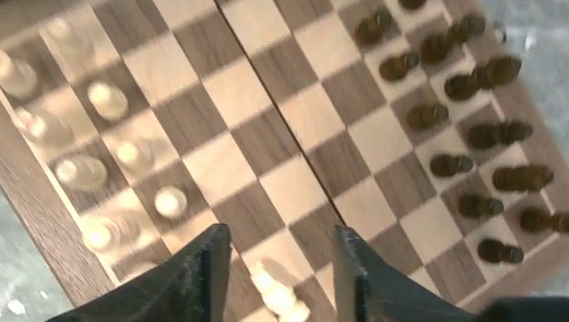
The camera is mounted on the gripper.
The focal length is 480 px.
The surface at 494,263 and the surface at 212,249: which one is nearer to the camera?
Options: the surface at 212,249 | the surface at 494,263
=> the surface at 212,249
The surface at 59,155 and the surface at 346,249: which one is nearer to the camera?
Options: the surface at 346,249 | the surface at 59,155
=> the surface at 346,249
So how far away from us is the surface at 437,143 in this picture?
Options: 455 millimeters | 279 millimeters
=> 279 millimeters
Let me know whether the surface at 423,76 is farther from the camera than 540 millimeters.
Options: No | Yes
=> No
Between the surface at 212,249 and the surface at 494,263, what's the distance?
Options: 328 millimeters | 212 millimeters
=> 212 millimeters
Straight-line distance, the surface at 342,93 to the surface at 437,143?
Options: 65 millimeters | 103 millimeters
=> 65 millimeters
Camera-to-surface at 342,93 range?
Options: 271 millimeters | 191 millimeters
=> 271 millimeters
